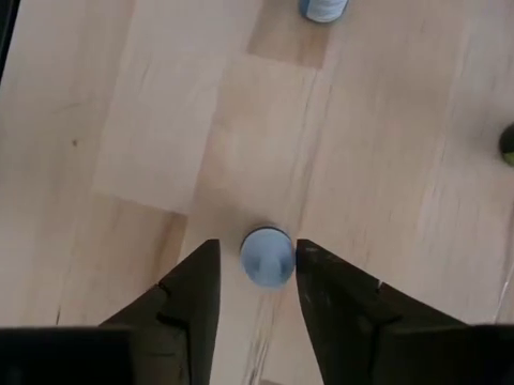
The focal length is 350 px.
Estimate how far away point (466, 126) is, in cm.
13.4
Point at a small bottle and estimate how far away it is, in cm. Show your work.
Pixel: (267, 251)
Endpoints: (268, 227), (268, 287)
Apparent size = 287 - 227 = 60 px
Actual size: about 1.8 cm
Distance from the camera = focal length * actual size / apparent size = 350 * 1.8 / 60 = 10.5 cm
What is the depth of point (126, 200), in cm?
14.5
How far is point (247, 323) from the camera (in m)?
0.140
